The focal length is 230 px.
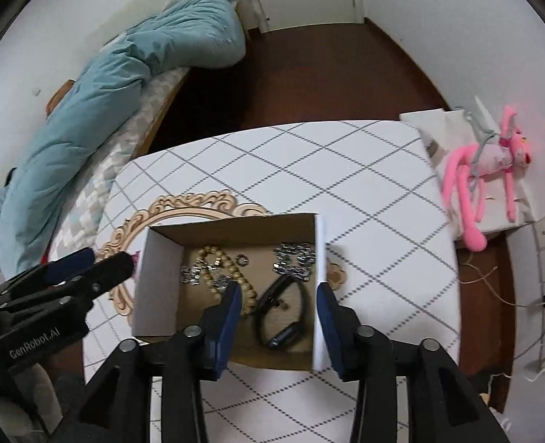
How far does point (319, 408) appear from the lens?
16.5cm

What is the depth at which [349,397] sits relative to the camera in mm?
163

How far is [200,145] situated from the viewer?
13.56 inches

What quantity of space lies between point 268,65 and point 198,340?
1.541 meters

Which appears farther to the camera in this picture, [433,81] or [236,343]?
[433,81]

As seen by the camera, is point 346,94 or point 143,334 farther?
point 346,94

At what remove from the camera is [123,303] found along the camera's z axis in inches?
10.59

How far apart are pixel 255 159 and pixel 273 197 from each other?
6.9 cm

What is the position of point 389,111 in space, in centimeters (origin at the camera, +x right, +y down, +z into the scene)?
(53.0, -51.1, 84.4)

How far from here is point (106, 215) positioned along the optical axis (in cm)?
35.4

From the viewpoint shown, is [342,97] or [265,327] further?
[342,97]

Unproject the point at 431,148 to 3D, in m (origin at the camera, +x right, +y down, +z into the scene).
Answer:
(0.275, -0.131, 0.306)

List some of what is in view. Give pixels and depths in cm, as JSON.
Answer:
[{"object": "box", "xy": [160, 275], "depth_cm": 22.3}, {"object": "worktop", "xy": [371, 209], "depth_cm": 23.5}]

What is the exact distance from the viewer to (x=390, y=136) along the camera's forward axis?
0.873ft

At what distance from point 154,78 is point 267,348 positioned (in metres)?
0.795

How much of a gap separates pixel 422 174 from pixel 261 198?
0.208 metres

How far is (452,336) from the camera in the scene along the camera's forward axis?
155 millimetres

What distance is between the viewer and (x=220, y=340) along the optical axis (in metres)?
0.074
